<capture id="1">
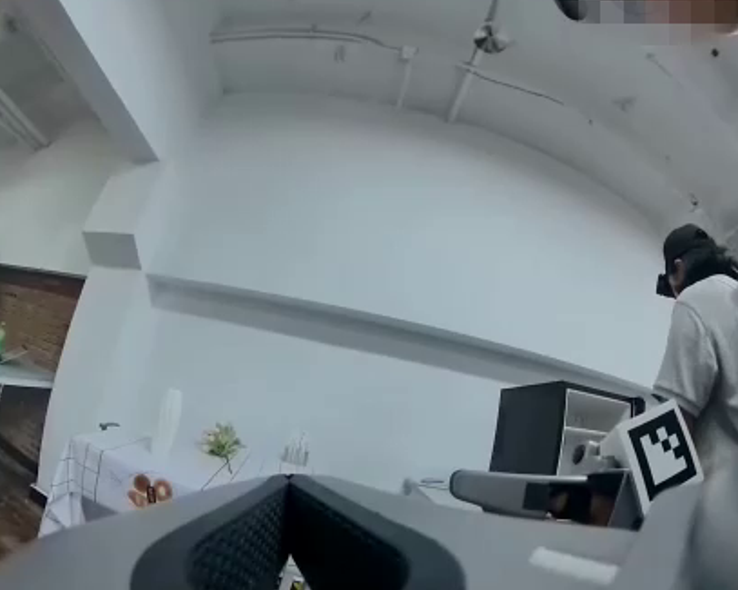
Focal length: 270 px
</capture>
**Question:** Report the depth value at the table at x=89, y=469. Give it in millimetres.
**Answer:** From the lens, the table at x=89, y=469 is about 377 millimetres away.

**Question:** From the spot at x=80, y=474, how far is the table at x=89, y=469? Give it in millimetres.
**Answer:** The table at x=89, y=469 lies at a distance from the spot at x=80, y=474 of about 45 millimetres.

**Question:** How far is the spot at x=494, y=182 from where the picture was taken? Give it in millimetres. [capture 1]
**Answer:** Seen from the camera, the spot at x=494, y=182 lies at a depth of 1810 millimetres.

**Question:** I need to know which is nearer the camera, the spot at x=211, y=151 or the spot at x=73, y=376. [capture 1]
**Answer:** For the spot at x=211, y=151 versus the spot at x=73, y=376, closer to the camera is the spot at x=73, y=376.

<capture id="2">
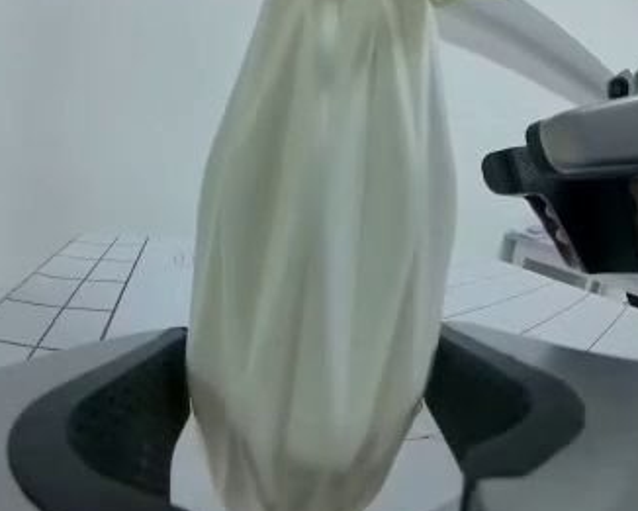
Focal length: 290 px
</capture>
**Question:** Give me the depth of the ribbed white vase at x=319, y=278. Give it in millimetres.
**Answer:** The estimated depth of the ribbed white vase at x=319, y=278 from the camera is 61 millimetres.

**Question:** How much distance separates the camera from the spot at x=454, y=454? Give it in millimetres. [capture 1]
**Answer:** In camera coordinates, the spot at x=454, y=454 has a depth of 1280 millimetres.

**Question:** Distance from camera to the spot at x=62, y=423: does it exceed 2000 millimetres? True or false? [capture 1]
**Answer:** False.

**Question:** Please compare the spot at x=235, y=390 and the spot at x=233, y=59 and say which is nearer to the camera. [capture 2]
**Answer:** Out of the spot at x=235, y=390 and the spot at x=233, y=59, closest to the camera is the spot at x=235, y=390.

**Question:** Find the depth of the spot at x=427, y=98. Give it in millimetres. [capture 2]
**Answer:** Seen from the camera, the spot at x=427, y=98 lies at a depth of 58 millimetres.

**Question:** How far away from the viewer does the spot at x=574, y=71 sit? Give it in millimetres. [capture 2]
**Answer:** The distance from the camera to the spot at x=574, y=71 is 886 millimetres.

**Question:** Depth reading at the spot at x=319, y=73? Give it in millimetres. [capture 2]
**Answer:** The camera sees the spot at x=319, y=73 at a depth of 54 millimetres.

